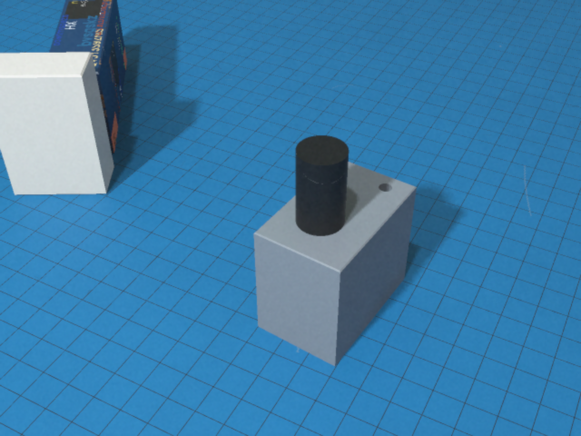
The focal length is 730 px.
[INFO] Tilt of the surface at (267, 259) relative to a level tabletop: 90°
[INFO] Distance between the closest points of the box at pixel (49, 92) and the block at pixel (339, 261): 11.9 cm
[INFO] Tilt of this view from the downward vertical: 50°
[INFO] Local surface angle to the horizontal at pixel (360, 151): 0°
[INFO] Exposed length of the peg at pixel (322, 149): 3.2 cm
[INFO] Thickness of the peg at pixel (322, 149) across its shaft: 1.9 cm
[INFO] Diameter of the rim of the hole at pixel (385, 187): 0.5 cm
